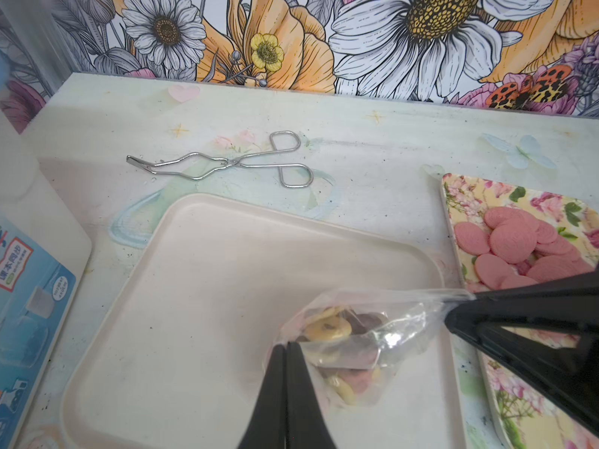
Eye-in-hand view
Relative to the camera, the spot at pixel <182, 296> sits at a depth of 24.1 cm.
Along the optical axis, the spot at pixel <106, 180> is offset behind the spot at pixel <108, 264> by 5.6 cm.
The depth of the beige tray at <210, 272> is 25.8 cm.
The spot at pixel <320, 426> is at a depth of 6.2 cm.
From the viewpoint of this photo, the spot at pixel <143, 301> is 23.2 cm away.
